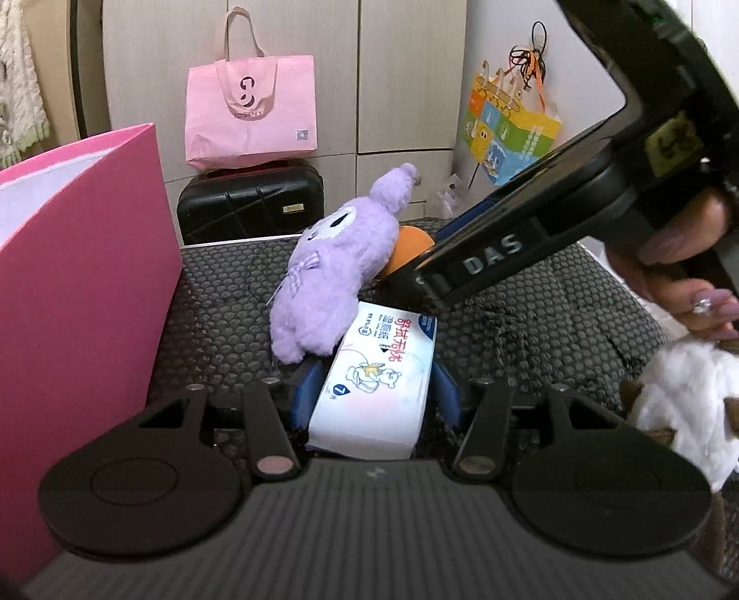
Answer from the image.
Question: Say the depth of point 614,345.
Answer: Maybe 18.5 cm.

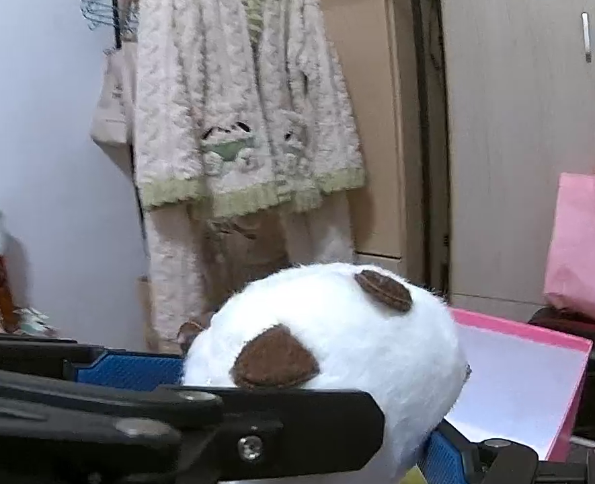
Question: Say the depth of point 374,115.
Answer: Maybe 126.4 cm.

